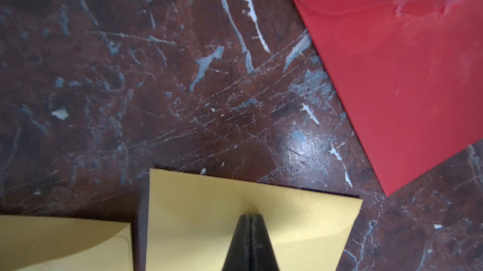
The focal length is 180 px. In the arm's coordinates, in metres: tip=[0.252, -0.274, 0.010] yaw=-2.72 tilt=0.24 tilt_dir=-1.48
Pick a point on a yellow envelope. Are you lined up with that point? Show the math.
Yellow envelope: at (197, 204)
Spot straight below the gripper: (250, 219)
Error right in the picture ≈ -0.028 m
Error up in the picture ≈ 0.010 m
Picture right, in the arm's axes = (cos(yaw), sin(yaw)) = (cos(-2.72), sin(-2.72)) = (-0.912, -0.409)
Picture up, in the arm's axes = (-sin(yaw), cos(yaw)) = (0.409, -0.912)
Move = error right * picture right + error up * picture up = -0.028 * (-0.912, -0.409) + 0.010 * (0.409, -0.912) = (0.030, 0.002) m
New position = tip + move = (0.252, -0.274) + (0.030, 0.002) = (0.282, -0.272) m
Distance to move = sqrt(0.030^2 + 0.002^2) = 0.030 m
Lined up (within 0.02 m)? 0.030 >= 0.02, so no
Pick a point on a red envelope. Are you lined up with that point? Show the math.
Red envelope: at (410, 24)
Spot straight below the gripper: (250, 219)
Error right in the picture ≈ 0.066 m
Error up in the picture ≈ 0.090 m
Picture right, in the arm's axes = (cos(yaw), sin(yaw)) = (cos(-2.72), sin(-2.72)) = (-0.912, -0.409)
Picture up, in the arm's axes = (-sin(yaw), cos(yaw)) = (0.409, -0.912)
Move = error right * picture right + error up * picture up = 0.066 * (-0.912, -0.409) + 0.090 * (0.409, -0.912) = (-0.023, -0.109) m
New position = tip + move = (0.252, -0.274) + (-0.023, -0.109) = (0.229, -0.383) m
Distance to move = sqrt((-0.023)^2 + (-0.109)^2) = 0.111 m
Lined up (within 0.02 m)? 0.111 >= 0.02, so no
